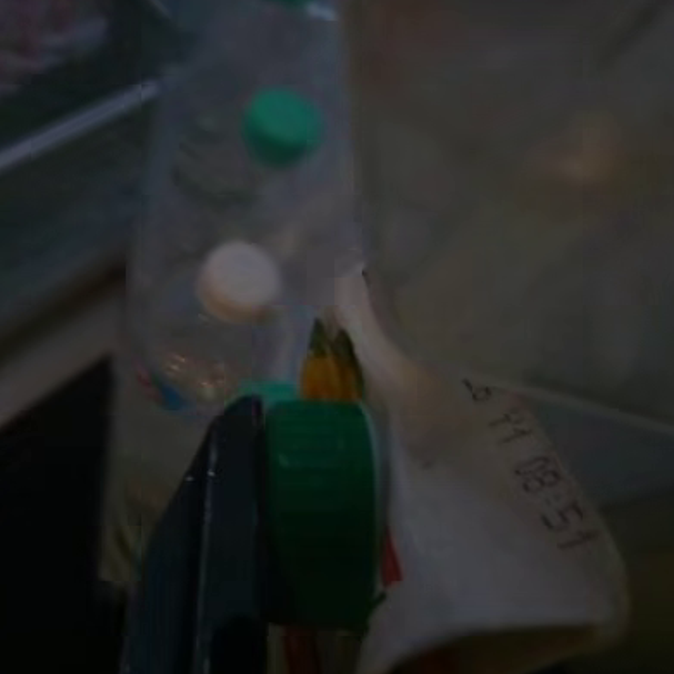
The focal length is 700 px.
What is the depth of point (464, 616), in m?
0.07
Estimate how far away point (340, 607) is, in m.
0.08
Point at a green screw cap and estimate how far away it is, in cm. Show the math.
Pixel: (323, 466)
Edge pixels: (321, 402), (326, 626)
Size in pixels = √((326 - 321)² + (626 - 402)²) = 224 px
Real size ≈ 2.6 cm
Depth = focal length × real size / size in pixels = 700 × 2.6 / 224 = 8.1 cm
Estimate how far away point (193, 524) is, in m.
0.08
